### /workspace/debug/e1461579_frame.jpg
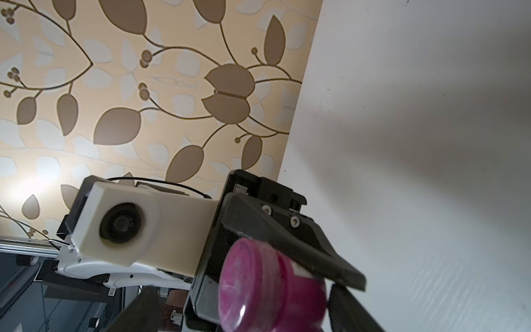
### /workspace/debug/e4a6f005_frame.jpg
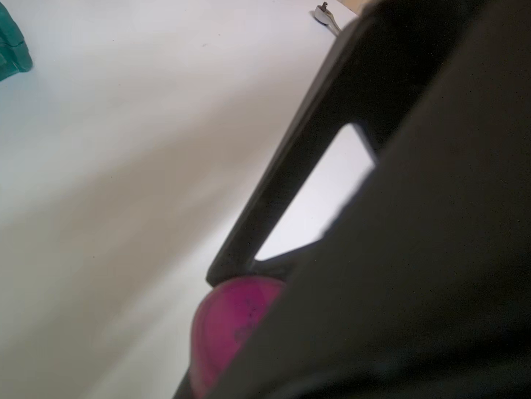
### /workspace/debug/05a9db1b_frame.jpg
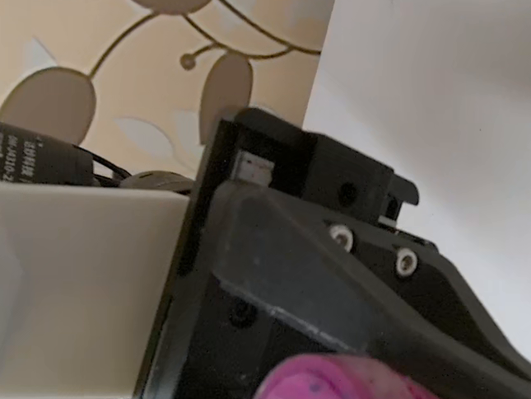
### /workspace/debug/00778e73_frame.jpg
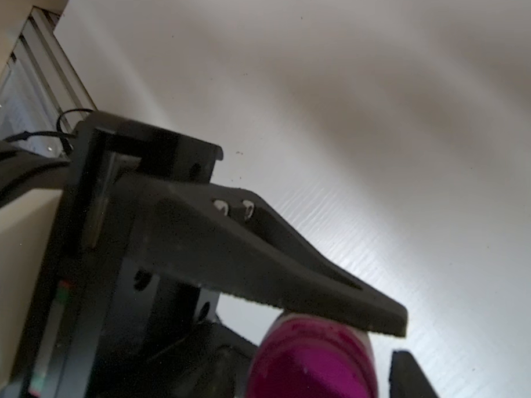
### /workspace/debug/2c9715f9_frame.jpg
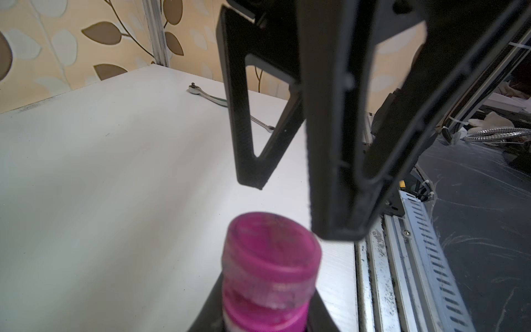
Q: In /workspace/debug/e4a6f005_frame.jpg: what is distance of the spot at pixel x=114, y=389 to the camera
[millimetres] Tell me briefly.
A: Estimated at 141 millimeters.
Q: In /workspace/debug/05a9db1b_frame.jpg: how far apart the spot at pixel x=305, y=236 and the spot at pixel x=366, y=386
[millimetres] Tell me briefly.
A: Straight line: 36 millimeters.
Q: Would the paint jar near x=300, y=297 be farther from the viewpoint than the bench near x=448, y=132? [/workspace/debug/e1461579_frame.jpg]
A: No
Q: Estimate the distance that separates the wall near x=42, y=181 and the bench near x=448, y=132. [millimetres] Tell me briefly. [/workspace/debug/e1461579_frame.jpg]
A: Straight line: 937 millimeters.
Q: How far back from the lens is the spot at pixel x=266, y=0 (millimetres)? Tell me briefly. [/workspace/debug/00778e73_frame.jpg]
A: Approximately 308 millimeters.
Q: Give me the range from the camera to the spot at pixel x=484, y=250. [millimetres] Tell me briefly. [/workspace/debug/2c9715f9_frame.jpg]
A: The camera is 287 millimeters from the spot at pixel x=484, y=250.
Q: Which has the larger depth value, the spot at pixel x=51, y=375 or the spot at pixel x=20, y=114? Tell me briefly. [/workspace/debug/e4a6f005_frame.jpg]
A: The spot at pixel x=20, y=114 is further.
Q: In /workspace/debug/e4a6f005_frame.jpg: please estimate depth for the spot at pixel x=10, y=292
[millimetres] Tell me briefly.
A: It's about 147 millimeters away.
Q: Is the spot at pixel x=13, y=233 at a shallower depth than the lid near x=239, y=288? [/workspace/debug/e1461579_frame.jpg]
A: No
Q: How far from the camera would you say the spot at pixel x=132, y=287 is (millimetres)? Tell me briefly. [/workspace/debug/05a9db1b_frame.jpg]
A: I'd say 139 millimeters.
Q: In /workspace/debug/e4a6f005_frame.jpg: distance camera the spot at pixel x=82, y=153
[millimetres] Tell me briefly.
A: Its depth is about 204 millimeters.
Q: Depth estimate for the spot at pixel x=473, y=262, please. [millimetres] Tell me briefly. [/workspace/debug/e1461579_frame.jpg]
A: 190 millimeters from the camera.
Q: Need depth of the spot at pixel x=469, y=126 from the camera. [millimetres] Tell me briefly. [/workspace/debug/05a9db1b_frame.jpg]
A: The spot at pixel x=469, y=126 sits about 338 millimeters away.
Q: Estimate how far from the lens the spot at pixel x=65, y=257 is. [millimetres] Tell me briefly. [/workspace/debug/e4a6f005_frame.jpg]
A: The spot at pixel x=65, y=257 sits about 165 millimeters away.
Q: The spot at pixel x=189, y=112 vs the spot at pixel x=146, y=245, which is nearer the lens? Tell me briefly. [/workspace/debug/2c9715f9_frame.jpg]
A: The spot at pixel x=146, y=245 is in front.
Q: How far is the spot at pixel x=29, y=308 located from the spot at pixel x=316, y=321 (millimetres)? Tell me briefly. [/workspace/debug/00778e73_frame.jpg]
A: Just about 75 millimeters.
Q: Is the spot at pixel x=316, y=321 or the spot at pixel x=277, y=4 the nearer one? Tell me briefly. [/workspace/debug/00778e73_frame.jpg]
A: the spot at pixel x=316, y=321
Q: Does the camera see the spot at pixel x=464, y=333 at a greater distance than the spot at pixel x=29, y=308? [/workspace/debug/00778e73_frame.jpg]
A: Yes
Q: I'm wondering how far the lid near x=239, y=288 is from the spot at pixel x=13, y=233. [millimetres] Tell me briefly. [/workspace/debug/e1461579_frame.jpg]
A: I get 1040 millimeters.
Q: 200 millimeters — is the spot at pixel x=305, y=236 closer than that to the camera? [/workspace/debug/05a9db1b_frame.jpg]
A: Yes
